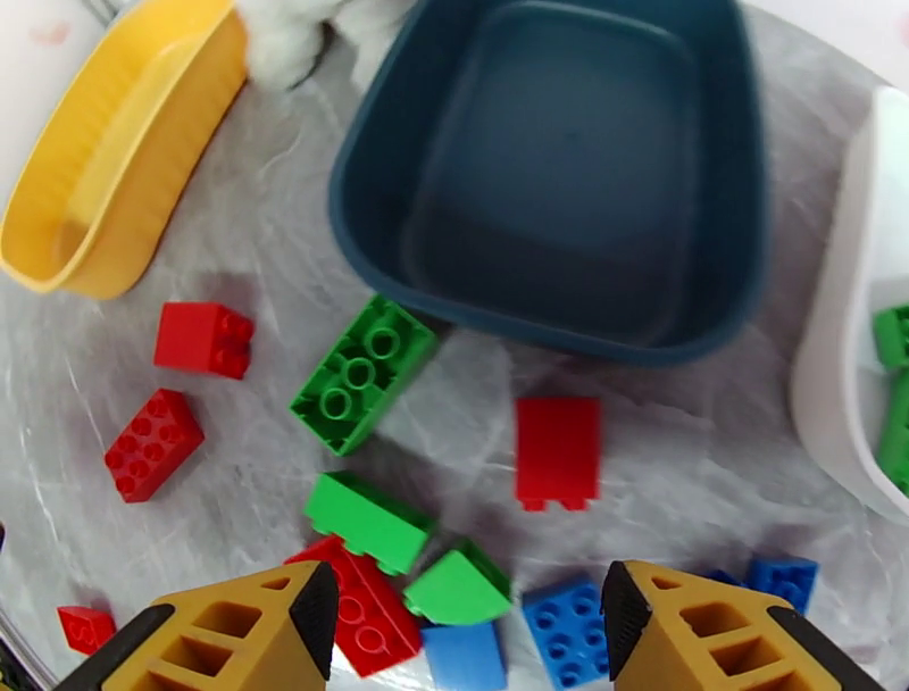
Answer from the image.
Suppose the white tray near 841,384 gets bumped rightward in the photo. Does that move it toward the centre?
no
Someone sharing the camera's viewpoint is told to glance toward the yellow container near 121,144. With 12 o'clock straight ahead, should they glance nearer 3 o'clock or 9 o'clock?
9 o'clock
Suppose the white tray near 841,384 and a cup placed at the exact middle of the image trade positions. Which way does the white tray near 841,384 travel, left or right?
left
